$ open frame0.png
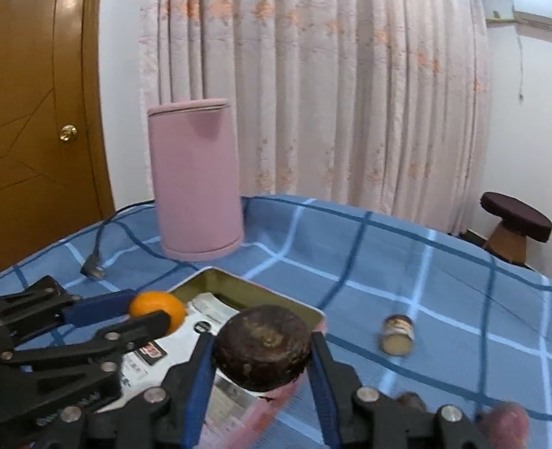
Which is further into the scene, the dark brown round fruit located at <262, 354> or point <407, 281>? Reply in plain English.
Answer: Point <407, 281>, it's more distant.
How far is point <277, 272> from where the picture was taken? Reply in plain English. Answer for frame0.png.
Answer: Roughly 38.5 centimeters.
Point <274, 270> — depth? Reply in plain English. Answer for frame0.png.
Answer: Estimated at 39.0 centimeters.
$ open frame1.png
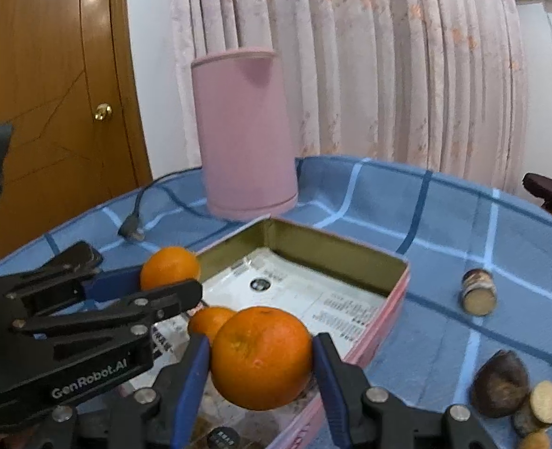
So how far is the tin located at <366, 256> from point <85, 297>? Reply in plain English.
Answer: That's roughly 20.7 centimeters.
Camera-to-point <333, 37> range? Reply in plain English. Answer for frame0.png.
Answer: Its depth is about 104.7 centimeters.
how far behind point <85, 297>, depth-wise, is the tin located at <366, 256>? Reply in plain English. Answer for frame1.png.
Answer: By about 8.1 centimeters.
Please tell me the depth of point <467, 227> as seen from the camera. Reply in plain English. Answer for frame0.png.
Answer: 221.3 centimeters.
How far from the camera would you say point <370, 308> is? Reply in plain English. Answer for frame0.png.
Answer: I'd say 32.0 centimeters.
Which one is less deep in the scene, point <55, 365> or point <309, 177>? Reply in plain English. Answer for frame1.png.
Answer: I'd say point <55, 365>.
